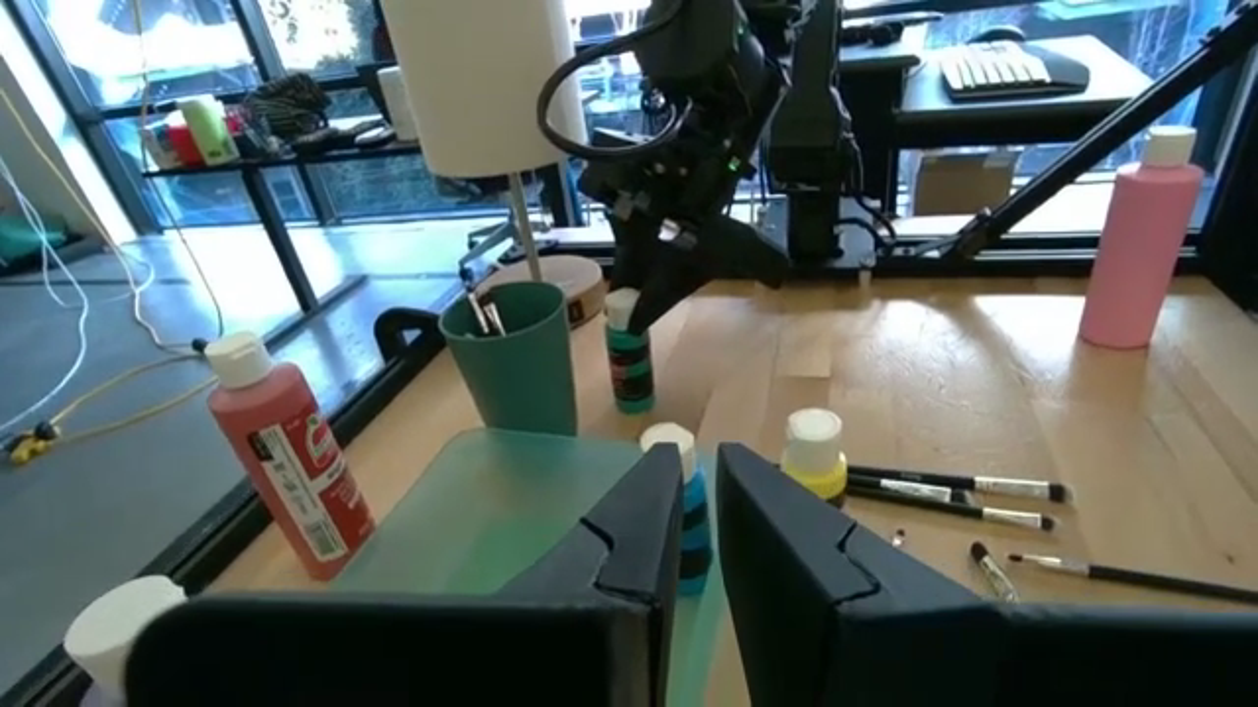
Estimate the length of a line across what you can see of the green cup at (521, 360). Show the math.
Actual size ≈ 7.3 cm
Edges: (459, 367), (570, 356)
Apparent size = √((570 − 459)² + (367 − 356)²) = 112 px
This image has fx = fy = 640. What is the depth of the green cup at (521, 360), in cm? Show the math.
Depth = focal length × actual size / apparent size = 640 × 7.3 / 112 = 41.7 cm
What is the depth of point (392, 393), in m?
0.584
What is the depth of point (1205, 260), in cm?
57.2
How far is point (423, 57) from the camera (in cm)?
52.8
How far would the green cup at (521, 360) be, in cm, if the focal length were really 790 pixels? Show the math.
Depth = focal length × actual size / apparent size = 790 × 7.3 / 112 = 51.5 cm
